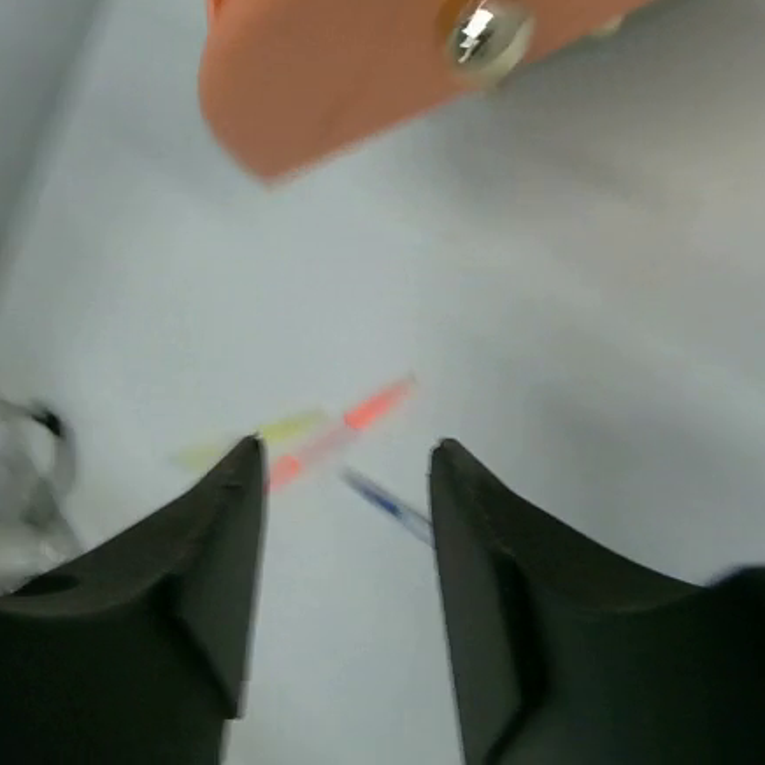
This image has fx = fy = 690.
Prompt: gripper has to go left to reach the blue pen? True or false?
Response: false

Prompt: How far forward must the end effector still travel before its fingertips draw even with the small metal knob at (493, 32)? Answer in mm. Leave out the unit.
Response: 83

Prompt: Estimate depth: the blue pen. Answer in mm. Leave out the unit.
Response: 415

Prompt: distance left right from fingers to the small metal knob at (493, 32)? Answer in mm. Leave out the unit. Positive means right.
Response: 35

